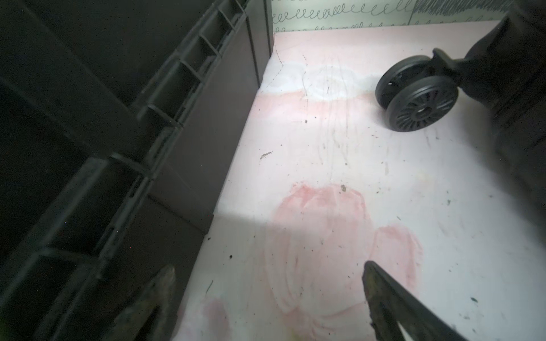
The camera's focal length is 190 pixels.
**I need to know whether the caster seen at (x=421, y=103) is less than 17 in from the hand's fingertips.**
yep

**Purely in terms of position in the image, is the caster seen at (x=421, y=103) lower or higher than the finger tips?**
higher

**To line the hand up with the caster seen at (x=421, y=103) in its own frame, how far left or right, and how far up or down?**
5.1 in to the right; 2.3 in up

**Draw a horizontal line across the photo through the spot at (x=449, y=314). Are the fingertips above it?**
yep

